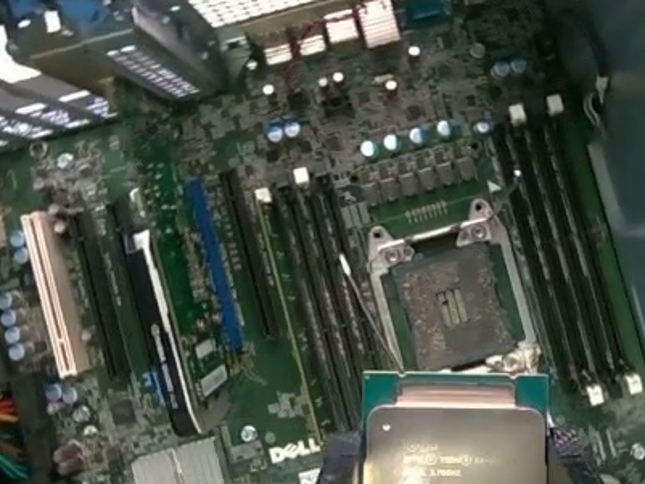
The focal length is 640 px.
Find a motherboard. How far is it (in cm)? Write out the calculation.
Pixel: (382, 205)
Edge pixels: (14, 369), (606, 231)
Apparent span = sqrt((606 - 14)^2 + (369 - 231)^2) = 608 px
Actual span ≈ 31.7 cm
Distance = focal length * actual span / apparent span = 640 * 31.7 / 608 = 33.4 cm
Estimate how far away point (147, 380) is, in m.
0.332
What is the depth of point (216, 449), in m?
0.328
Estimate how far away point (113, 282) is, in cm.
33.6
